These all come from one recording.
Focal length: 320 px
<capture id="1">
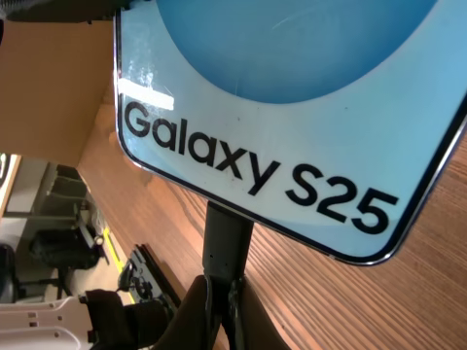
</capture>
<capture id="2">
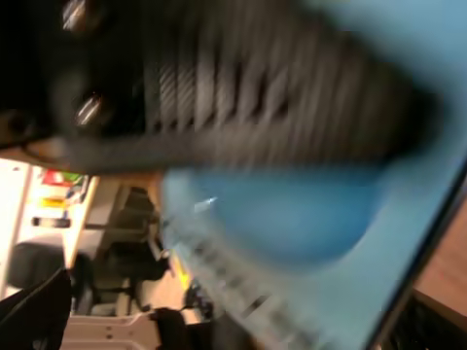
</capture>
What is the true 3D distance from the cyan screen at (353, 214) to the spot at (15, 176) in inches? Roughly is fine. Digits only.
107

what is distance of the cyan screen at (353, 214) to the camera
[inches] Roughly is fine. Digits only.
2

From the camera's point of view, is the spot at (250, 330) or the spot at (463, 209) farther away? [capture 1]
spot at (463, 209)

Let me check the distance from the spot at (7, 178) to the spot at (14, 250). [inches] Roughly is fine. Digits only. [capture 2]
21

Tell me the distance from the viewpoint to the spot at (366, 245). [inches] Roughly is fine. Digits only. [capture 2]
2

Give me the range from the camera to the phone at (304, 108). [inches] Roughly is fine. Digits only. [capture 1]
2

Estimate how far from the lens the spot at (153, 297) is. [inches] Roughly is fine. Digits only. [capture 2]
98

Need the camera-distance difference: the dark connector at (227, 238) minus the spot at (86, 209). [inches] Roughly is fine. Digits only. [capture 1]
-93

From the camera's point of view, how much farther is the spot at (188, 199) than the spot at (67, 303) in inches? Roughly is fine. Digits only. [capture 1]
6

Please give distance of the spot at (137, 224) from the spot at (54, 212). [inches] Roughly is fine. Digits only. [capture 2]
25

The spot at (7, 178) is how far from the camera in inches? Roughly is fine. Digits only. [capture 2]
88

